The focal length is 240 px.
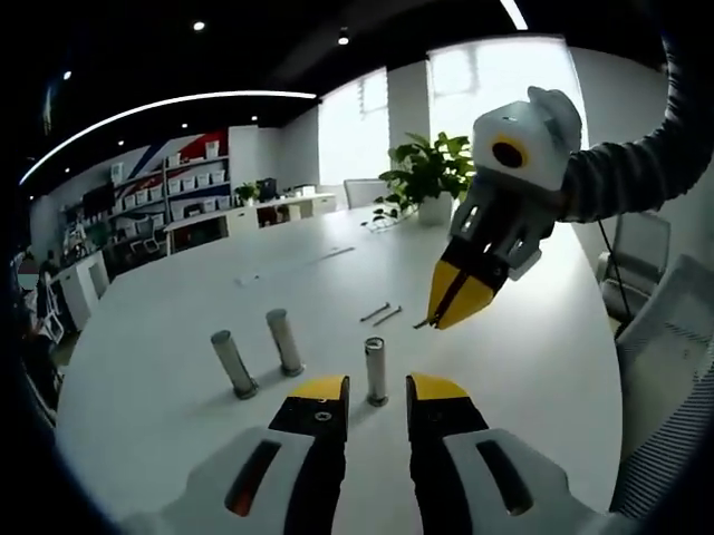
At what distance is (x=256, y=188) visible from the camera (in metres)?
2.868

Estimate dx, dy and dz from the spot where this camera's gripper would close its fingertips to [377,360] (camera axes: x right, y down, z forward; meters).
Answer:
(0.000, 0.002, 0.040)

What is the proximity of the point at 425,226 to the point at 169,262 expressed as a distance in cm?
93.5

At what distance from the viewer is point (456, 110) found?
2.156m

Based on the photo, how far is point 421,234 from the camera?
0.708 m

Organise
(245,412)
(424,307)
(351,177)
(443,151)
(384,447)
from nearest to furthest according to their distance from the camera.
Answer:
(384,447) → (245,412) → (424,307) → (443,151) → (351,177)

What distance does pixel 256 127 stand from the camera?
14.101 ft

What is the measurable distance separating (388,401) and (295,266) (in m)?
0.378

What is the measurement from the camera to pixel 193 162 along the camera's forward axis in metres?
3.363

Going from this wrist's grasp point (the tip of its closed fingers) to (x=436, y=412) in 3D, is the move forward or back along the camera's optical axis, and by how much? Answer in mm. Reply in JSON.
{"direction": "back", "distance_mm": 43}

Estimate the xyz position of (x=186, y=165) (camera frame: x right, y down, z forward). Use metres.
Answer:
(-3.726, -2.166, 3.301)

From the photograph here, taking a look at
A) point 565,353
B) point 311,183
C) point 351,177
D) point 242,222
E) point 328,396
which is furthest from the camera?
point 311,183

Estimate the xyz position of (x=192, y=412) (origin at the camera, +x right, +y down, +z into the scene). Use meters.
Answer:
(-0.165, 0.129, 0.141)

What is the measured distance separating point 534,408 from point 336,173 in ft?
14.347

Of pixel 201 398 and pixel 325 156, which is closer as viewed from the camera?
pixel 201 398

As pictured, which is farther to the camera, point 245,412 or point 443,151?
point 443,151

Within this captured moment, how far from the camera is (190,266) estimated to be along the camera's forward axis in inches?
20.82

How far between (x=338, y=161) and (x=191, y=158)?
3301mm

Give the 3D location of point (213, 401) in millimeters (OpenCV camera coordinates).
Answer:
(-148, 120, 160)

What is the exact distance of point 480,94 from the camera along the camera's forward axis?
1881mm

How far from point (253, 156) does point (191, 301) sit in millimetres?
5475

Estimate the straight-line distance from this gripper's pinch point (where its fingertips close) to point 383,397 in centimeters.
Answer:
7.2

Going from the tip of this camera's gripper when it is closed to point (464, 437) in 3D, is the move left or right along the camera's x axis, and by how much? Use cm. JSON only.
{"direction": "right", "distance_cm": 2.5}

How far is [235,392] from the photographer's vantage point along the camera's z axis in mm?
172

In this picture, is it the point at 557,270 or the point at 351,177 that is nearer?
the point at 557,270

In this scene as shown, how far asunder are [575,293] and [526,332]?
0.644 ft

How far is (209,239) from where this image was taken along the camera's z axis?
12.571 ft
